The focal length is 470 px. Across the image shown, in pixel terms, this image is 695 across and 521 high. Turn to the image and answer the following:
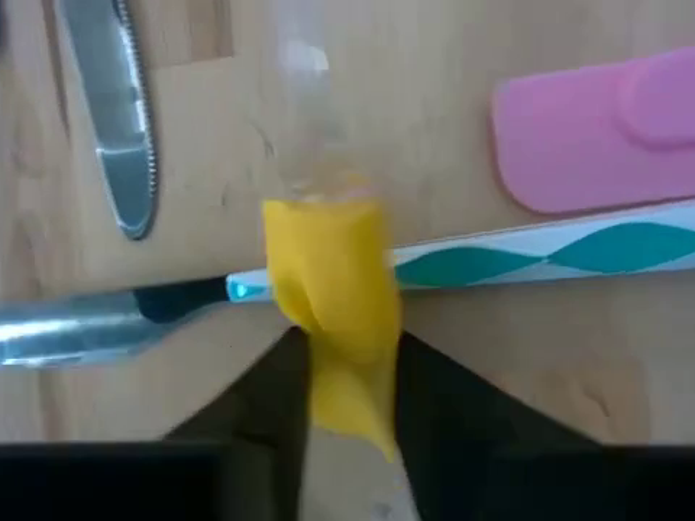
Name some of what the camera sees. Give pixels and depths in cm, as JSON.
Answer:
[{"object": "serrated blade", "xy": [120, 138], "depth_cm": 10.8}, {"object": "teal-striped handle", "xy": [576, 249], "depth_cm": 9.9}, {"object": "yellow handle", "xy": [332, 282], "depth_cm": 9.3}]

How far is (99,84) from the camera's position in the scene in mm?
108

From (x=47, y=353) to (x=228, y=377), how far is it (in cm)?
4.6

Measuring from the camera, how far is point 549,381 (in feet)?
0.365

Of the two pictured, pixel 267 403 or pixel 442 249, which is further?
pixel 442 249

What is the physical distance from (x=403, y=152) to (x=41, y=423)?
11.2cm

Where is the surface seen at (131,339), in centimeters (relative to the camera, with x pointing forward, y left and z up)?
(10.9, 5.2, -1.9)

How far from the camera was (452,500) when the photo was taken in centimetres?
7.0

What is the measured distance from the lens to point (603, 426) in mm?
112

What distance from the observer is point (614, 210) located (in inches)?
4.22

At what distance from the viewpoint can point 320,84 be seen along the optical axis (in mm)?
109

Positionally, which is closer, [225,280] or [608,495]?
[608,495]

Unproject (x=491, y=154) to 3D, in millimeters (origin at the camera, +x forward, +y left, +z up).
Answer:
(109, -32, 24)

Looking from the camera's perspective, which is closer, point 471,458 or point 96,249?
point 471,458

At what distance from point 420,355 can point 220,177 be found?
0.061 metres

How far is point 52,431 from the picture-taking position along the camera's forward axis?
112 mm

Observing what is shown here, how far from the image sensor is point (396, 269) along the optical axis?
0.100 m

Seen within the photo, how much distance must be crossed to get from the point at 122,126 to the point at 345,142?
0.176ft
